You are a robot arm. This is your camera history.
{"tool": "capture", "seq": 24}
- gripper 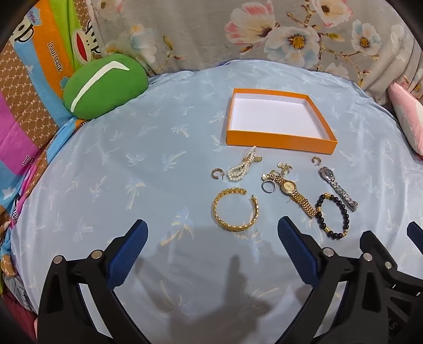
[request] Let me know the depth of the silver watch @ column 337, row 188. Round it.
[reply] Approximately 20cm.
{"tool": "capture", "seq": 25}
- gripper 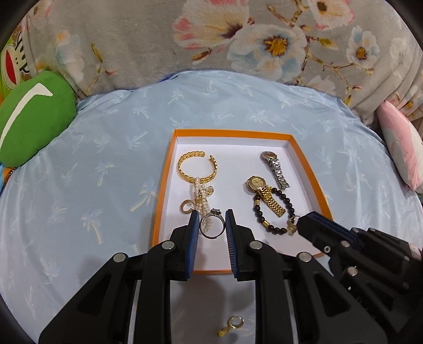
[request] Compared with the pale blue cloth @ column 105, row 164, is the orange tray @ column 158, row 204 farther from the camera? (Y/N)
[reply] N
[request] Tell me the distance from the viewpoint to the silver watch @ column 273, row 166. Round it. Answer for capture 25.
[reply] 23cm, roughly.
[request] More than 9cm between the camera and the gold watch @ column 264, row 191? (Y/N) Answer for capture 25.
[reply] Y
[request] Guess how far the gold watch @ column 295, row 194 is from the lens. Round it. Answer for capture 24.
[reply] About 20cm.
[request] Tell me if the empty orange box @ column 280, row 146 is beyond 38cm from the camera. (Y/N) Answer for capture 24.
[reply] N
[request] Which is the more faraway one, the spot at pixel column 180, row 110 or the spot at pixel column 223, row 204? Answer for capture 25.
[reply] The spot at pixel column 180, row 110 is the more distant one.
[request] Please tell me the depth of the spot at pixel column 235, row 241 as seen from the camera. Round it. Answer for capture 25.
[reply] About 8cm.
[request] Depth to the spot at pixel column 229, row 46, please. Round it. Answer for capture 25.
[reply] Maybe 32cm.
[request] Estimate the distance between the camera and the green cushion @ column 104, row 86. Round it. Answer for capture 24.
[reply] About 43cm from the camera.
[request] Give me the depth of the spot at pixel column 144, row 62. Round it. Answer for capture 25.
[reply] I'd estimate 33cm.
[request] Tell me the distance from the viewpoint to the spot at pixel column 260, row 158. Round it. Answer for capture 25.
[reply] It's about 26cm away.
